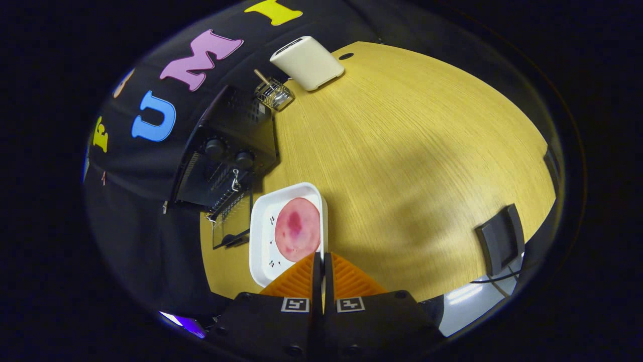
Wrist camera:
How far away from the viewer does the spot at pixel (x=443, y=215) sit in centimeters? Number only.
15.7

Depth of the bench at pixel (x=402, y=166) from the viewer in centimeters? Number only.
20.2

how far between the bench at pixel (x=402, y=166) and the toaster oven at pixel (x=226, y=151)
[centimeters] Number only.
29.3

